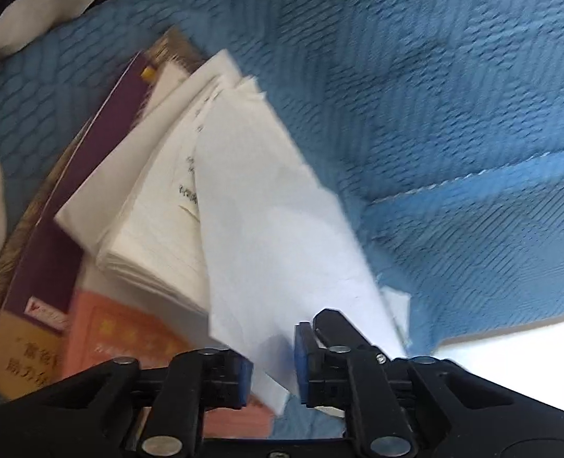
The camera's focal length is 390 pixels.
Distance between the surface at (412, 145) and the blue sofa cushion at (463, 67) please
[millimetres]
113 millimetres
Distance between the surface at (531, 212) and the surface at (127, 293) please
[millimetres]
455 millimetres
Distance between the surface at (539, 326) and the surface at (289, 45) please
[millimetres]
687 millimetres
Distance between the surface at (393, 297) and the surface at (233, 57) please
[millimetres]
380 millimetres
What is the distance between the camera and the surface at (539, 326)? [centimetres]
63.5 centimetres
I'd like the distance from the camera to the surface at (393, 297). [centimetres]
52.8 centimetres
